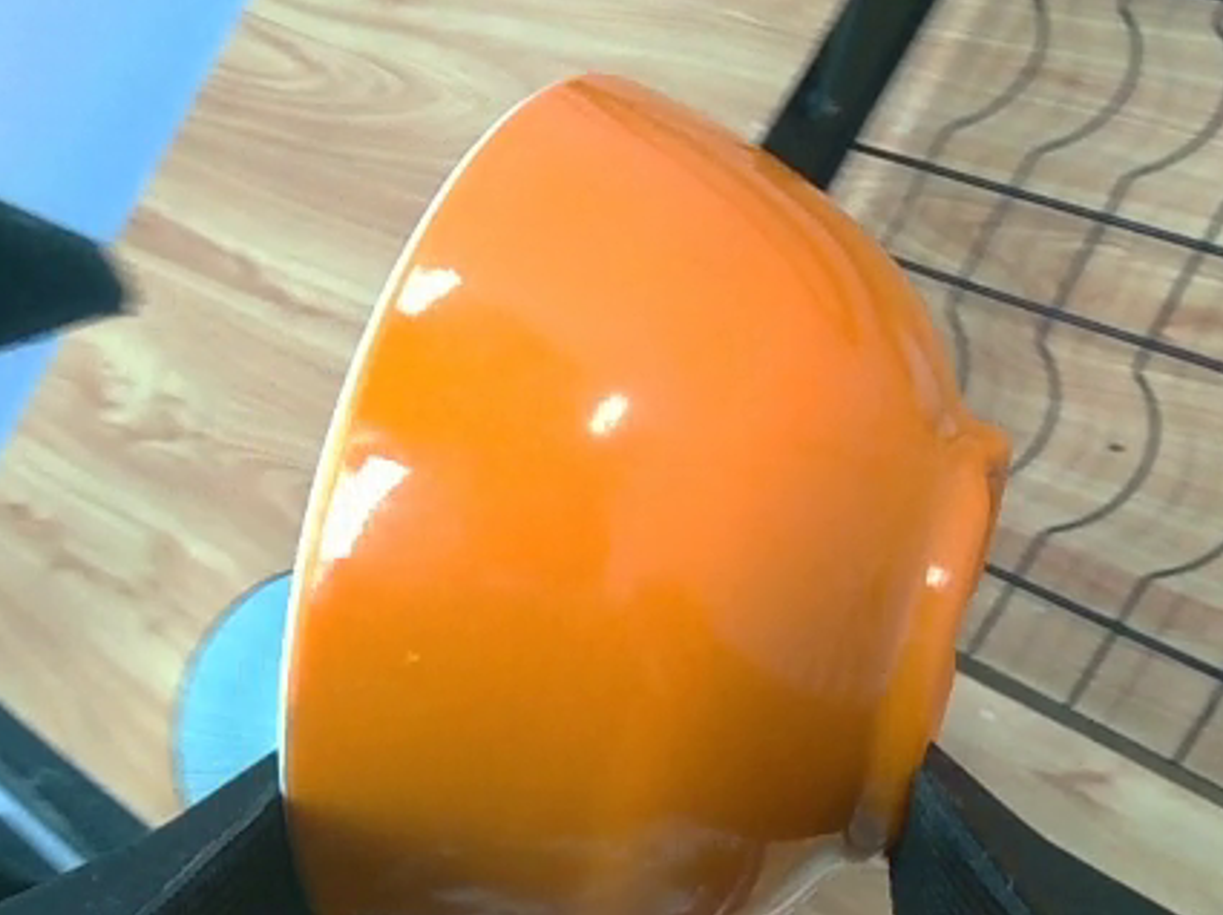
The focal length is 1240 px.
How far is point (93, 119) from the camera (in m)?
0.72
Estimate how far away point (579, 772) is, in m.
0.11
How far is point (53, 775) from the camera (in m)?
0.60
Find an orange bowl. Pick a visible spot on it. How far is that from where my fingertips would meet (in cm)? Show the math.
Where the fingertips would meet: at (618, 760), depth ≈ 14.9 cm
Orange bowl: at (657, 502), depth ≈ 11.1 cm
Ahead = object depth − fingertip depth = 11.1 − 14.9 = -3.8 cm
Right of the fingertips ≈ 0.5 cm
Down from the fingertips ≈ -2.8 cm
Distance = √(ahead² + right² + down²) = √((-3.8)² + 0.5² + (-2.8)²) = 4.7 cm
